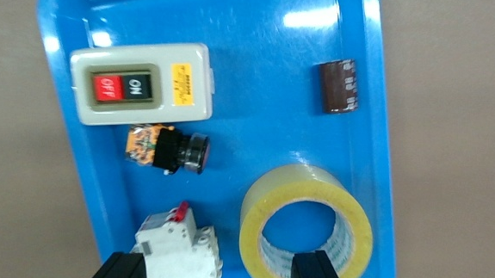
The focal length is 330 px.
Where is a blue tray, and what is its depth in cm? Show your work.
Position in the image: (282, 4)
Edge pixels: (74, 159), (386, 110)
Apparent span = √((386 − 74)² + (159 − 110)²) = 316 px
Physical span ≈ 26.1 cm
Distance = focal length × physical span / apparent span = 330 × 26.1 / 316 = 27.3 cm
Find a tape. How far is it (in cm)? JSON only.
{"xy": [290, 183], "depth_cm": 26.7}
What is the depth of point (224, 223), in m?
0.326
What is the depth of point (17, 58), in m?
0.290
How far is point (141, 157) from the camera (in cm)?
28.0
